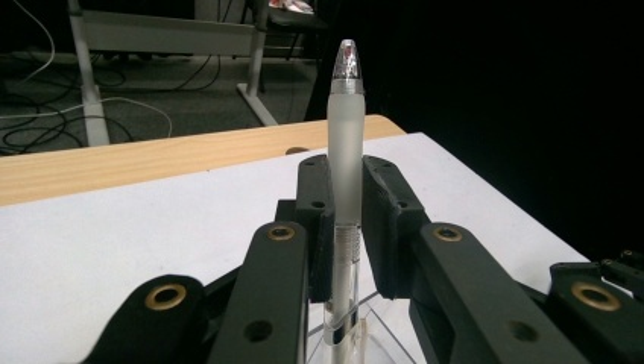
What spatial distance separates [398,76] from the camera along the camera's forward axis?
1.137 metres

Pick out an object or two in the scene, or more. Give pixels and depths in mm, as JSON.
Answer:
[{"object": "frosted pen", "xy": [345, 143], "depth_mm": 100}]

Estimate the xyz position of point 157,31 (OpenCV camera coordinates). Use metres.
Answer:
(-0.707, -0.653, 1.414)

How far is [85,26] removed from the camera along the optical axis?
1273 millimetres

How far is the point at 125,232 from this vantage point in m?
0.289

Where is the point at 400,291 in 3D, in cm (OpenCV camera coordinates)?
(2.0, 2.8, 8.3)

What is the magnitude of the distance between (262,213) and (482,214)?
0.302 m

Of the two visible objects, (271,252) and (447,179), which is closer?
(271,252)

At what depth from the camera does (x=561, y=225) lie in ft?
2.281

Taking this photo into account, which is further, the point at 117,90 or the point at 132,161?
the point at 117,90

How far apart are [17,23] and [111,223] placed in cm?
189.2

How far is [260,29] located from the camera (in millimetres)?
1605

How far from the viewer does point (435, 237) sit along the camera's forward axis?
2.86 inches

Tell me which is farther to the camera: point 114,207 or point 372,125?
point 372,125

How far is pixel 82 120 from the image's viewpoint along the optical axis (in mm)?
1386

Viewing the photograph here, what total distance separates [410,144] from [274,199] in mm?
276

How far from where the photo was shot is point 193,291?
0.198 ft

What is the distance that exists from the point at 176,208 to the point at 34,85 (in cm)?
170.2
